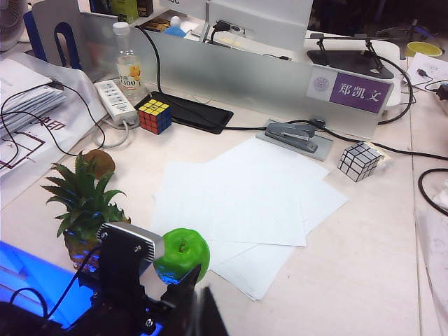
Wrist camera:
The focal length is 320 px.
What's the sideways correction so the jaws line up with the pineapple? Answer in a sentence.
The sideways correction needed to align the end effector with the pineapple is 7.2 inches to the left.
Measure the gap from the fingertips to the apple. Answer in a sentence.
The distance separating the apple from the fingertips is 13.8 inches.
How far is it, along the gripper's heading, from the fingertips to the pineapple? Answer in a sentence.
Counting only the direction the gripper points, the pineapple is ahead of the jaw tips by 10.3 inches.
